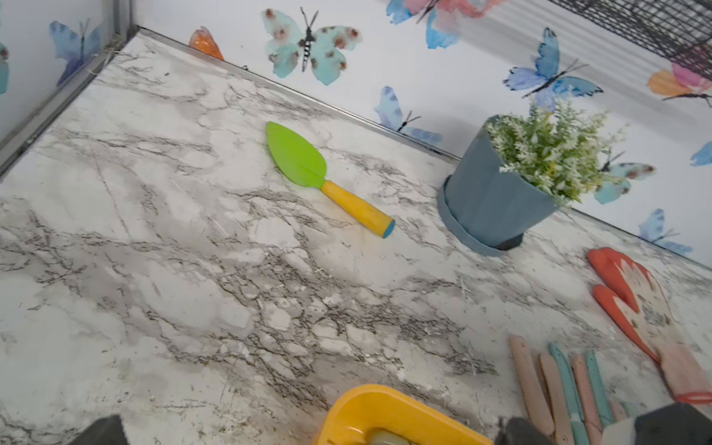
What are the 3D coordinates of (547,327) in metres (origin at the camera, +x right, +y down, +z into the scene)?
(0.236, 0.124, 0.522)

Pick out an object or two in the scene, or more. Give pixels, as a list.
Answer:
- box [342, 414]

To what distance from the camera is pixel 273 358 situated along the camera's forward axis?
1.118 feet

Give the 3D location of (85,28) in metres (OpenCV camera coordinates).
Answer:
(-0.373, -0.251, 0.474)

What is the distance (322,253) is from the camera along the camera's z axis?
43.1 centimetres

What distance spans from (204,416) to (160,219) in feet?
0.602

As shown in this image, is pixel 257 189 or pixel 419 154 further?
pixel 419 154

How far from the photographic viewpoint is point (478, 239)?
0.536 m

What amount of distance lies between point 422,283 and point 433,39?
0.329 m

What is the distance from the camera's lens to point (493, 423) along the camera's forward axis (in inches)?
15.97

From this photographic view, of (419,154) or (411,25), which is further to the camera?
(419,154)

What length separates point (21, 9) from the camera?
1.175ft

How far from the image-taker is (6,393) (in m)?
0.240

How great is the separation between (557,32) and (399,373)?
47.6 cm

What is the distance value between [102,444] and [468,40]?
1.984 ft

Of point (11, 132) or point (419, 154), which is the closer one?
point (11, 132)

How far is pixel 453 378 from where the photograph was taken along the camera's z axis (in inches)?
16.33

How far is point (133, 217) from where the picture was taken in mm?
353
